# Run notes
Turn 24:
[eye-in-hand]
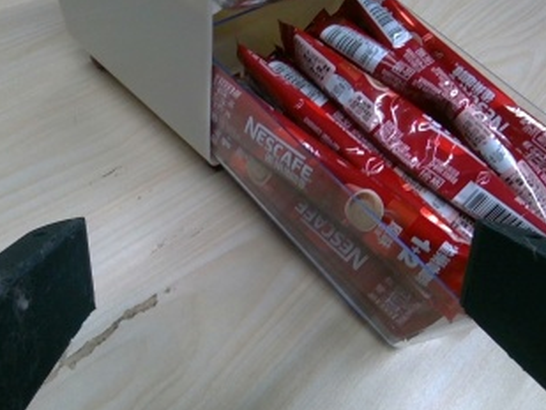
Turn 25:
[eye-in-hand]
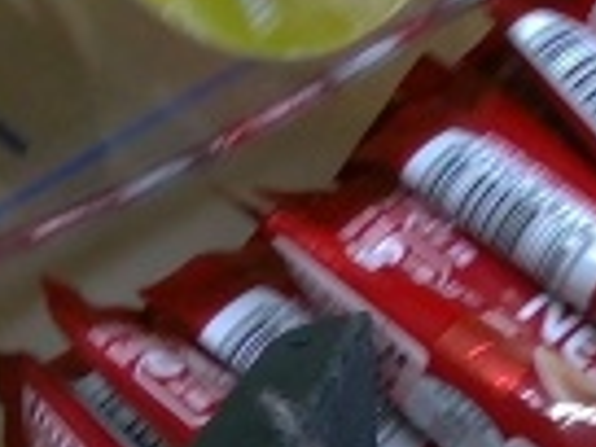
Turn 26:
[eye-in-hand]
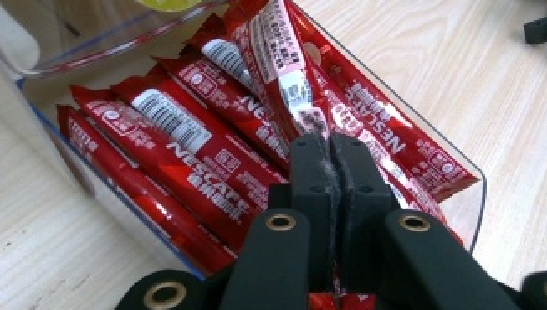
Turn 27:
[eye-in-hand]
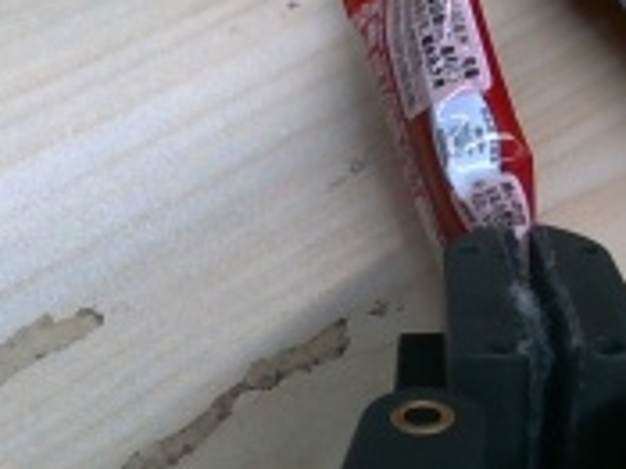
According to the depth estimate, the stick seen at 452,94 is 9.7 centimetres from the camera.
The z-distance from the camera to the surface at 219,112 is 13.7 centimetres.
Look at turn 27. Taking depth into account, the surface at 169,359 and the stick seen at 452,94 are 5.9 centimetres apart.
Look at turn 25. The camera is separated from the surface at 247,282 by 14.2 centimetres.
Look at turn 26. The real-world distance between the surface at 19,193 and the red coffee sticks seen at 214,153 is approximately 11.6 centimetres.
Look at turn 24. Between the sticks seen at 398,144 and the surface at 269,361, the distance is 11.0 centimetres.
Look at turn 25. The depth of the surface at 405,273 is 13.9 centimetres.
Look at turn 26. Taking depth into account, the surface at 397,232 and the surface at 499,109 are 27.0 centimetres apart.
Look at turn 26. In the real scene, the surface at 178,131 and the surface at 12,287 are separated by 10.6 centimetres, point to point.
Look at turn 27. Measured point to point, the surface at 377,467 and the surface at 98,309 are 7.2 centimetres apart.
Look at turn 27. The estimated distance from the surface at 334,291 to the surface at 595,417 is 5.9 centimetres.
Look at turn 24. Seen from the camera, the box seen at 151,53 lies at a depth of 18.9 centimetres.
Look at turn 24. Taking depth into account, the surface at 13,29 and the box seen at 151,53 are 18.3 centimetres apart.
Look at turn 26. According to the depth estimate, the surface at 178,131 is 14.9 centimetres from the camera.
